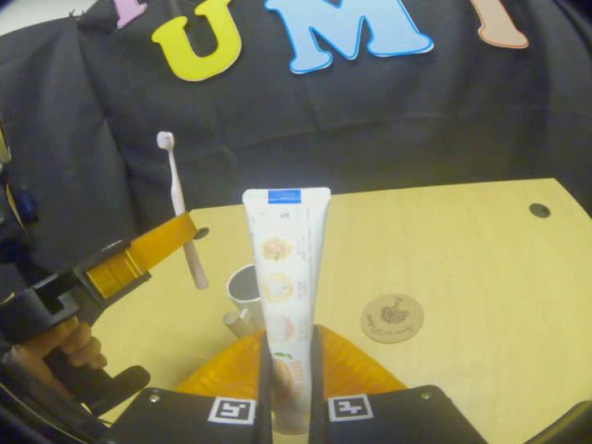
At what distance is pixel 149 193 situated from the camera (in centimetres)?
95.6

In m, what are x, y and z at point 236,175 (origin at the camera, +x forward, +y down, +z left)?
(0.823, -0.172, 0.193)

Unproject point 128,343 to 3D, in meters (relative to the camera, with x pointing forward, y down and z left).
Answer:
(0.381, 0.273, 0.327)

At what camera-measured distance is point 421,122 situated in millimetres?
519

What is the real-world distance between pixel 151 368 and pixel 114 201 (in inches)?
32.38

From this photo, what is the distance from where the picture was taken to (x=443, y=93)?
0.449 meters

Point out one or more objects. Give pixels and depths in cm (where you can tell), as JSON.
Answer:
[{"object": "cup", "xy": [244, 288], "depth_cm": 35.8}, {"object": "toothbrush", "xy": [179, 207]}, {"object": "desktop", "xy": [499, 264], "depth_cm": 32.7}, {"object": "round brown coaster", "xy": [391, 318], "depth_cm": 31.7}, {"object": "toothpaste", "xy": [287, 272], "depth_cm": 10.7}]

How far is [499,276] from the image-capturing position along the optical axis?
309 millimetres

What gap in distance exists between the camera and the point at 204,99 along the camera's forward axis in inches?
26.68

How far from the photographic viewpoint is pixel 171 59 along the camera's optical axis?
0.606 metres

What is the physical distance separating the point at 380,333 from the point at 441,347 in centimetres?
8.7

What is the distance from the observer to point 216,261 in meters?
0.558

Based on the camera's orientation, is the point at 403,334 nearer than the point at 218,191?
Yes

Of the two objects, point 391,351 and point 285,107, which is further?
point 285,107

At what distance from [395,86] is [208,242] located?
0.631 meters

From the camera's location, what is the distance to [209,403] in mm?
64

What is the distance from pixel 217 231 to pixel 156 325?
1.108 ft

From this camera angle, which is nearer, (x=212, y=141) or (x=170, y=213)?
(x=212, y=141)
